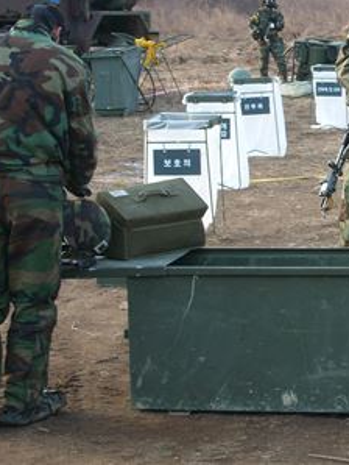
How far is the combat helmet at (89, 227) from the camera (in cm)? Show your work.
Edges: (87, 198), (87, 255)
True size ≈ 26.5 cm
Apparent size = 255 − 198 = 57 px
Focal length ≈ 1190 px
Distance from the camera = focal length × true size / apparent size = 1190 × 26.5 / 57 = 553.2 cm
